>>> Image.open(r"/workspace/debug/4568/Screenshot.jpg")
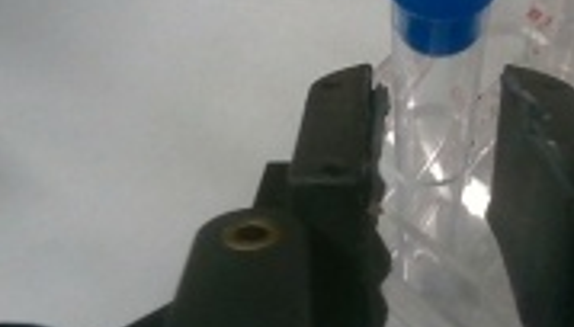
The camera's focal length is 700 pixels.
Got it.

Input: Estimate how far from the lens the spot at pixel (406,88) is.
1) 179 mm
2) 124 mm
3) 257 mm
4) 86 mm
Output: 4
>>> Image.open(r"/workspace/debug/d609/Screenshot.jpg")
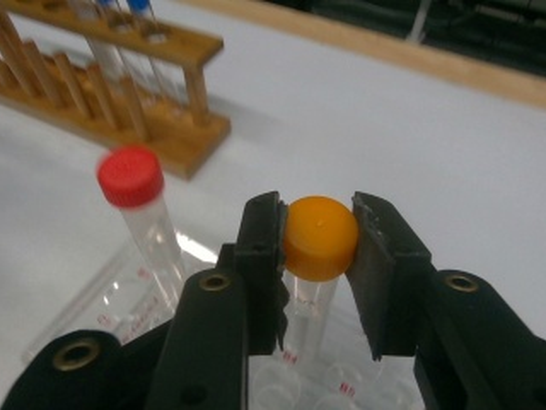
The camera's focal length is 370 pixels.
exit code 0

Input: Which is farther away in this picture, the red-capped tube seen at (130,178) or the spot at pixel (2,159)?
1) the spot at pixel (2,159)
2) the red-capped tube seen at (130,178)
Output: 1
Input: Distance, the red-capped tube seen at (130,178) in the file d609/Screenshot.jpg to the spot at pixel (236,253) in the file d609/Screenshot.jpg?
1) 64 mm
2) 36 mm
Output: 1
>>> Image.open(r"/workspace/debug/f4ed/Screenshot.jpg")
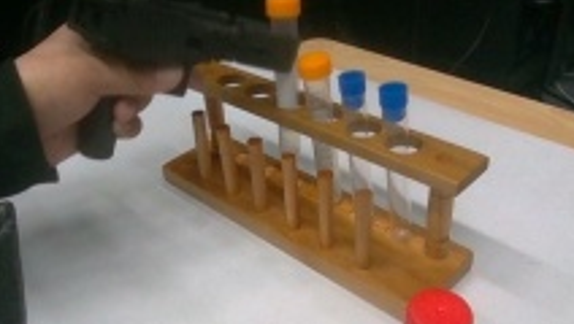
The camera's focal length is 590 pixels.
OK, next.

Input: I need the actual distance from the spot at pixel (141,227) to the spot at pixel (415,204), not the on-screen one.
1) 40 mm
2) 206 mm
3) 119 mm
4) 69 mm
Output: 2
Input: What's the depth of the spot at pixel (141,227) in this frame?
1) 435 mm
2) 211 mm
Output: 1
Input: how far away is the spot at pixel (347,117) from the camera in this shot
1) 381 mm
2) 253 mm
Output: 1
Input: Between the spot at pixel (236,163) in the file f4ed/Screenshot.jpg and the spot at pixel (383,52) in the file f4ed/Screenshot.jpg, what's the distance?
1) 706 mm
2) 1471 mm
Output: 2
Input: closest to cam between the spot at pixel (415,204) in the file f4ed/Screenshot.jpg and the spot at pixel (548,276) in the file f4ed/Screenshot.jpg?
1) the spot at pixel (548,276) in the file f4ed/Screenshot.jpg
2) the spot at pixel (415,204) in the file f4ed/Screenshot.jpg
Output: 1
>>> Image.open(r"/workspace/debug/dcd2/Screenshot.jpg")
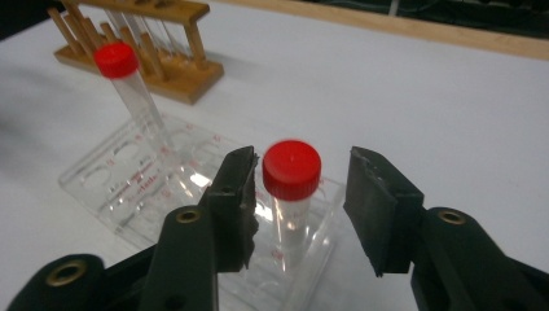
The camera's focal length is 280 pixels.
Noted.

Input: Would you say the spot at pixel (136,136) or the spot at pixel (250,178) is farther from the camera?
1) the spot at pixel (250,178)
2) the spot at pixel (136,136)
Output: 2
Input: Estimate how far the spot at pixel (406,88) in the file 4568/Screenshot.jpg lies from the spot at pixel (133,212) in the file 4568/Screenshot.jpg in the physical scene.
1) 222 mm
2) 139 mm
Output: 2
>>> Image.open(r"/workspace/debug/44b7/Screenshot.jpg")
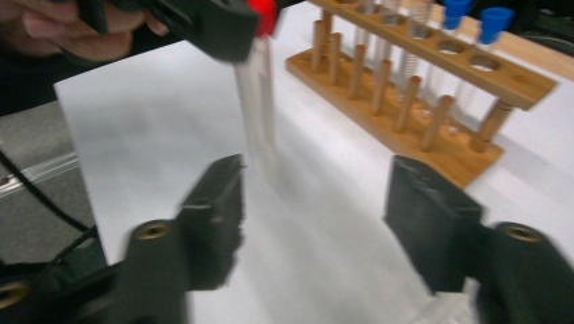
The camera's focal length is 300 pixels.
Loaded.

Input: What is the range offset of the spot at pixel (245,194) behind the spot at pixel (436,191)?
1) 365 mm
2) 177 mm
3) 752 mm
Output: 2
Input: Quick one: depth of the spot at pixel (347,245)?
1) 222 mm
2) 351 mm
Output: 1
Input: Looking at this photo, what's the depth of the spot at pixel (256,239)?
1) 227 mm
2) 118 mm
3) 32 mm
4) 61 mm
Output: 1
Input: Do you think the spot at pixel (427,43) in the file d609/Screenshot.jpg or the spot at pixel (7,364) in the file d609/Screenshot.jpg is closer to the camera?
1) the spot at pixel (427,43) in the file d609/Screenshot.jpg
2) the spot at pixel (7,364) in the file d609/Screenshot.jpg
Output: 2
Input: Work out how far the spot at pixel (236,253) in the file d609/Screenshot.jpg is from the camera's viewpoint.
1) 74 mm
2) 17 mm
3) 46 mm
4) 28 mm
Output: 1
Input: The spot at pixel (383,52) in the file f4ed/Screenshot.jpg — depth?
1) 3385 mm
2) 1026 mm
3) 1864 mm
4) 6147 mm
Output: 3
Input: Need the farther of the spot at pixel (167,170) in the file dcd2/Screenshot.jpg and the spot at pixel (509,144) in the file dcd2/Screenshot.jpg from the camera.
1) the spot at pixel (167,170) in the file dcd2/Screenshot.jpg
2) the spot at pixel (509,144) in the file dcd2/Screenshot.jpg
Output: 2
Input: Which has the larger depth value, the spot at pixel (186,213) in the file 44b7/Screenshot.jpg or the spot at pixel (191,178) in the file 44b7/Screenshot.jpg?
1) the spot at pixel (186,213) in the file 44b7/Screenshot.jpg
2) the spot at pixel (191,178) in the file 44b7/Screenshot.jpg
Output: 2
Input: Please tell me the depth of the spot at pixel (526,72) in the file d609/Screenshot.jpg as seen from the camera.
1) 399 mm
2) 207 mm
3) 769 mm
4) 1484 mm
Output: 4
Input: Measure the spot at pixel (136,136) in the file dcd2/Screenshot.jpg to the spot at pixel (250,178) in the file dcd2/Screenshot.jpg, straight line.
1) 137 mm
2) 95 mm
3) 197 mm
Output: 1
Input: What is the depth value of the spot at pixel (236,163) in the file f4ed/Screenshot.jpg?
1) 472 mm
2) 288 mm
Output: 1
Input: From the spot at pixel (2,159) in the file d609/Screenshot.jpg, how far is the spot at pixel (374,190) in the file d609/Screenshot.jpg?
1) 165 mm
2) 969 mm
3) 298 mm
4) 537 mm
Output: 3
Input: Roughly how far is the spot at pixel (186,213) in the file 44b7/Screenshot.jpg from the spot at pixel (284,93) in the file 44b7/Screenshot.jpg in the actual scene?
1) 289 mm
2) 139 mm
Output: 1
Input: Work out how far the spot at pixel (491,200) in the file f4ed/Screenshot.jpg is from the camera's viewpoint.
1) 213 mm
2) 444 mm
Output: 2
